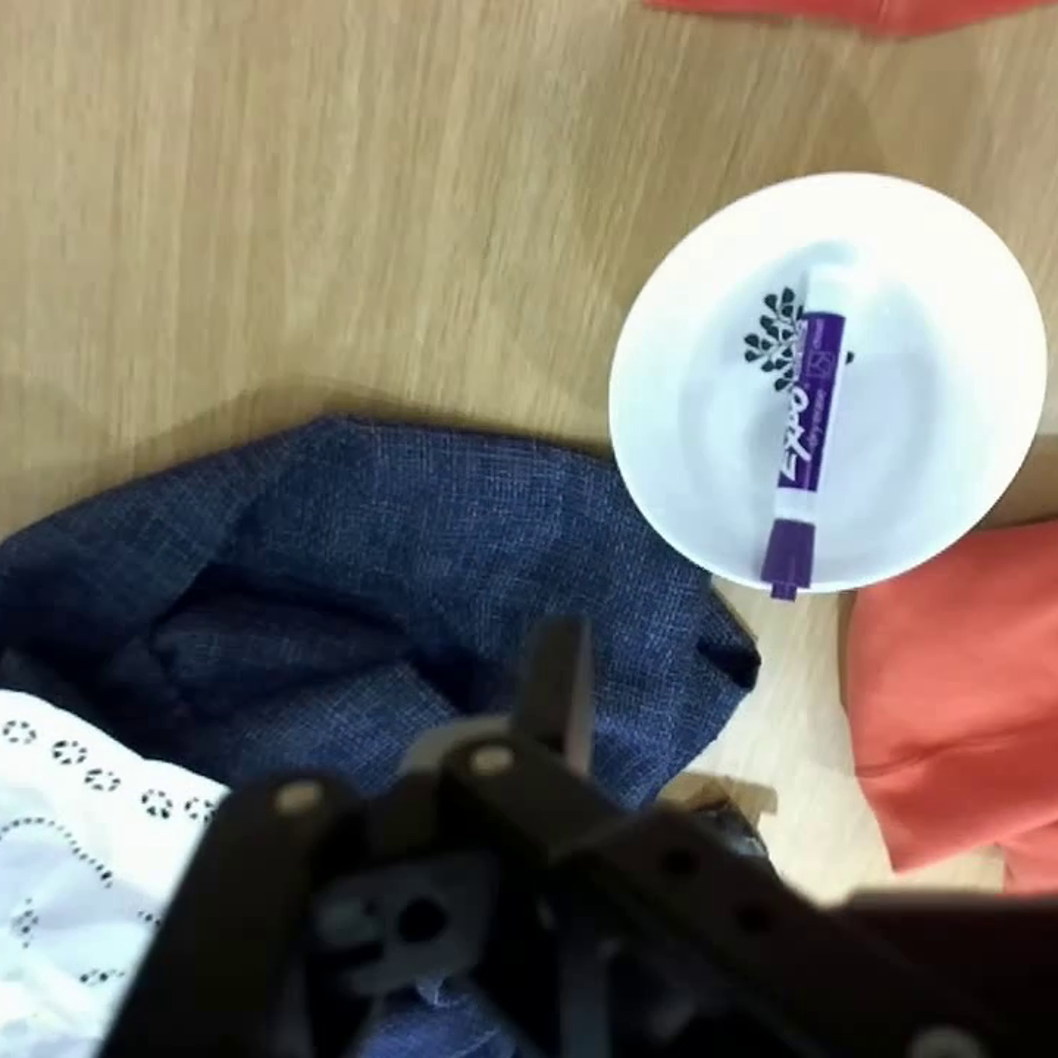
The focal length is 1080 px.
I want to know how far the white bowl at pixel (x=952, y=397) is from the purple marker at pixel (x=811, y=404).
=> Just about 61 millimetres.
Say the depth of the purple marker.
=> Roughly 366 millimetres.
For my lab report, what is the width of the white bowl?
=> It measures about 145 millimetres.
